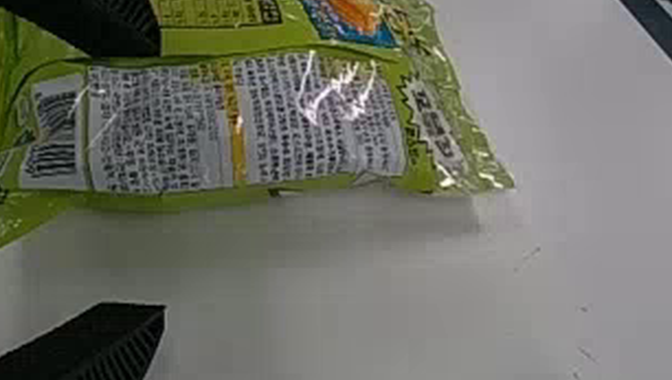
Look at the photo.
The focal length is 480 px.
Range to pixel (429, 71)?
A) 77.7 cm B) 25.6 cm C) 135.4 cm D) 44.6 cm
B
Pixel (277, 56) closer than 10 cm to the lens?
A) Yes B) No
B
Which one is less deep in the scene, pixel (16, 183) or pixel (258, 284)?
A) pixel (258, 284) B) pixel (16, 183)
B
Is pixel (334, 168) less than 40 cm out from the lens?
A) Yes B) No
A
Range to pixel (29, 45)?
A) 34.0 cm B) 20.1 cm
B
